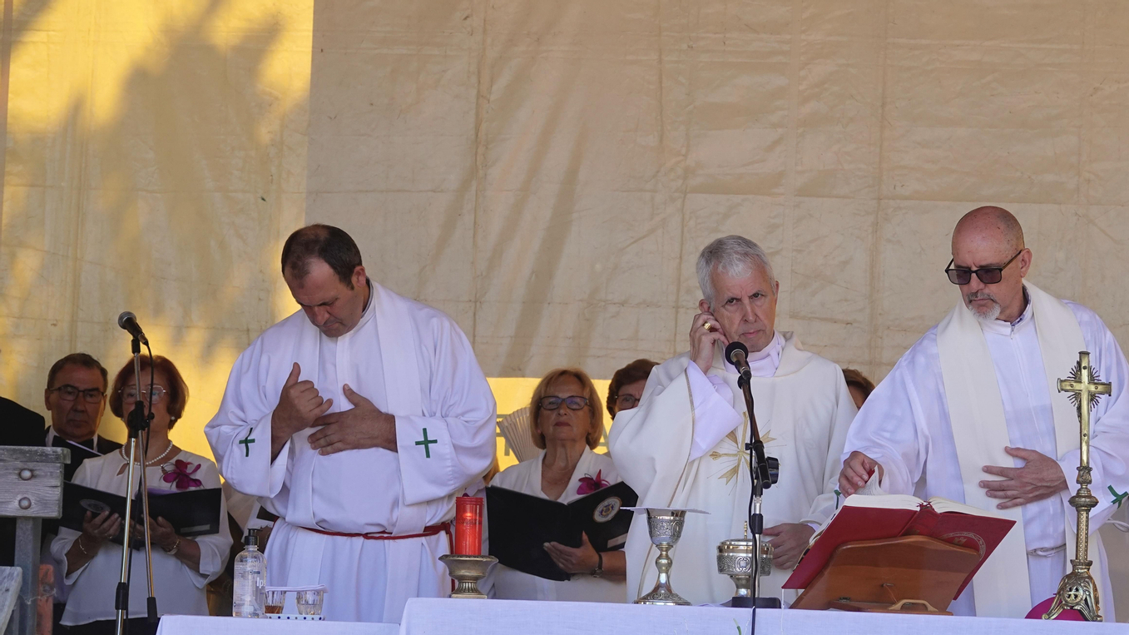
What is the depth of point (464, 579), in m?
11.001
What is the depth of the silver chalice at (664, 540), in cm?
1105.0
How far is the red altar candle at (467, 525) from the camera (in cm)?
1105.0
